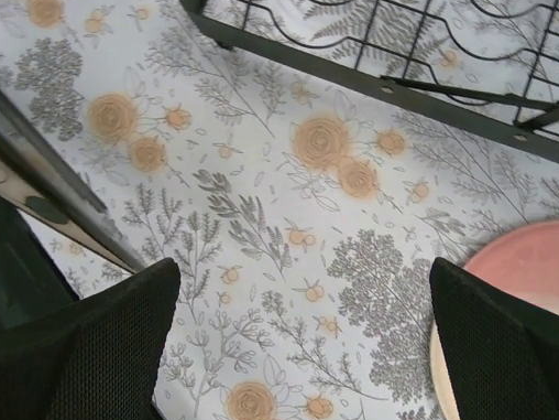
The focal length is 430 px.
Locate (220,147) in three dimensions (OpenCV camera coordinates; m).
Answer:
(-0.047, -0.050, 0.353)

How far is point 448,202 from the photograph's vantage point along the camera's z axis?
13.22 inches

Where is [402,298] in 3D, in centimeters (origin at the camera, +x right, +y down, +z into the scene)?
(9.8, 7.0, 34.0)

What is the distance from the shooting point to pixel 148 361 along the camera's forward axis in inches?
4.73

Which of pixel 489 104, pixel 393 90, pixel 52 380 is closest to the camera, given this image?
pixel 52 380

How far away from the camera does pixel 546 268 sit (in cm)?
32.2

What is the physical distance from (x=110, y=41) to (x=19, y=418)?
1.153 ft

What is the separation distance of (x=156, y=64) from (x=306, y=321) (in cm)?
24.0

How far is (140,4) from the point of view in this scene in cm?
35.8

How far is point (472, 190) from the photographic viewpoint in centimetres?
33.4

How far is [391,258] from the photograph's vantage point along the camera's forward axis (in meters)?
0.34

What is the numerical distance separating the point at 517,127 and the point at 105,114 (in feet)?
1.02

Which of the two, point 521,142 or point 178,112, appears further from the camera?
point 178,112

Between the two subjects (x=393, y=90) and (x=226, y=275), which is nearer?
(x=393, y=90)

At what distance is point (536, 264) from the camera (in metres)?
0.32

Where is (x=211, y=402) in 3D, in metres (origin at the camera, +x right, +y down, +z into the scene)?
(-0.055, 0.157, 0.355)

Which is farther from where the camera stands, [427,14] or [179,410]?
[179,410]

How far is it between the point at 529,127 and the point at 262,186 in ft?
0.64

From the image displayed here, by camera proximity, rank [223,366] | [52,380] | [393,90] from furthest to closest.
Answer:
[223,366] > [393,90] > [52,380]

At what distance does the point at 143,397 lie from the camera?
118mm

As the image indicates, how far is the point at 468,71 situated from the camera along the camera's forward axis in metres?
0.33

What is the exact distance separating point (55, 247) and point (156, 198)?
94 millimetres

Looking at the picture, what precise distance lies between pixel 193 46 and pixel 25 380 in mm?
326
